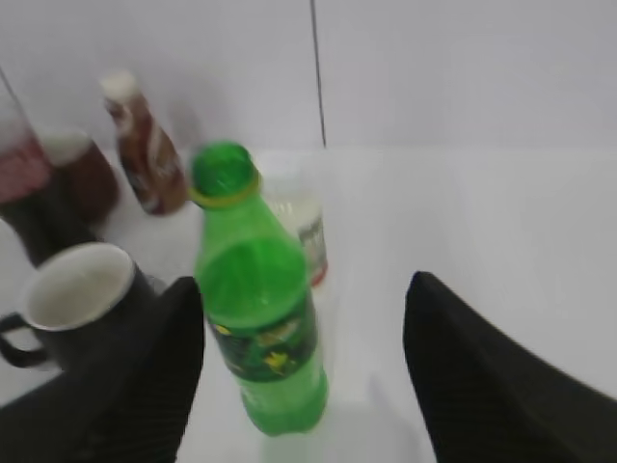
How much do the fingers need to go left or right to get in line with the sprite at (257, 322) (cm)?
1.8 centimeters to the left
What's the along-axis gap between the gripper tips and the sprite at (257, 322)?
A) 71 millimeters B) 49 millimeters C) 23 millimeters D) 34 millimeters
B)
